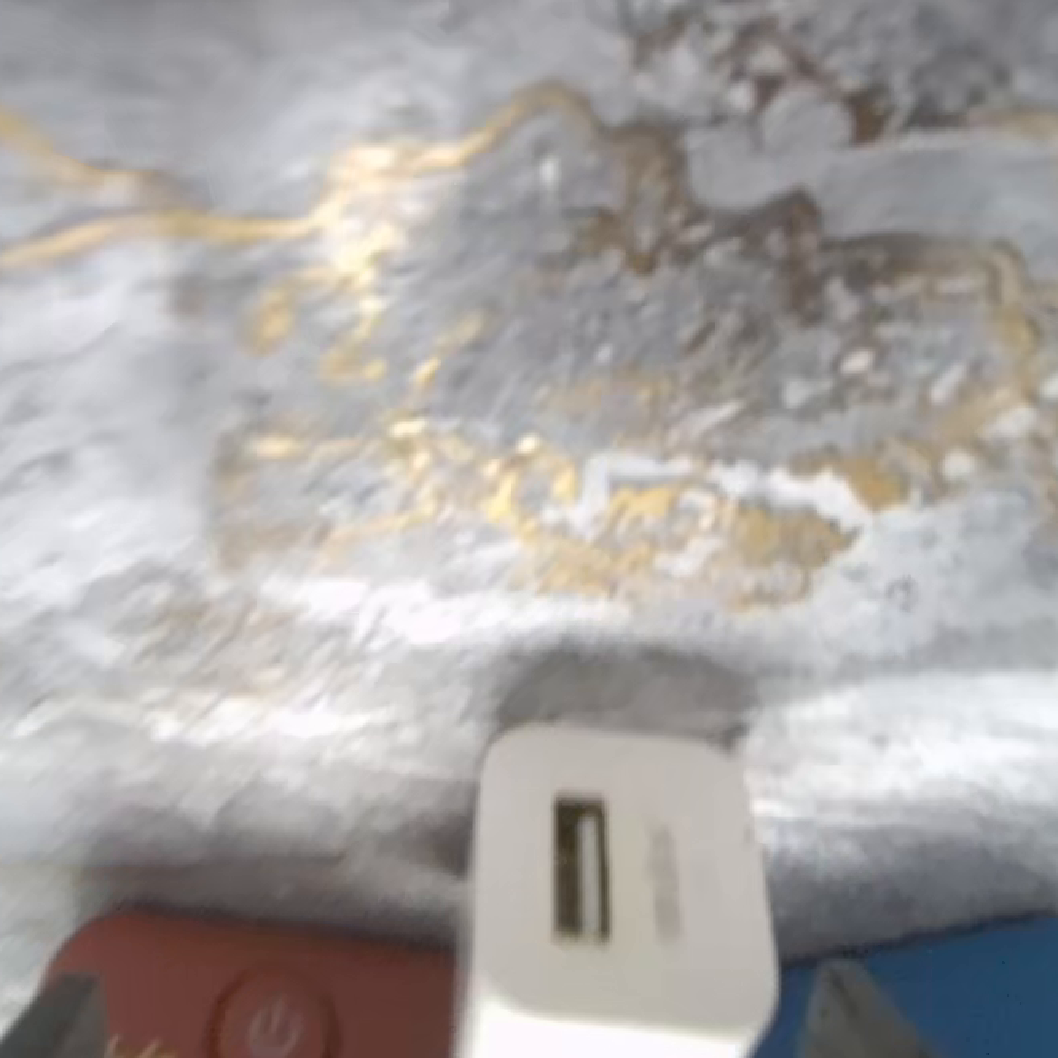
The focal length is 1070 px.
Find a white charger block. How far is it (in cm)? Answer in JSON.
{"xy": [623, 940], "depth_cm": 9.1}
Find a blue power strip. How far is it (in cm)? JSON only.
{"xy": [1015, 999], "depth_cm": 11.7}
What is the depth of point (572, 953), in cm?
9.0
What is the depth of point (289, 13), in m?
0.062
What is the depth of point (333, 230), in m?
0.071
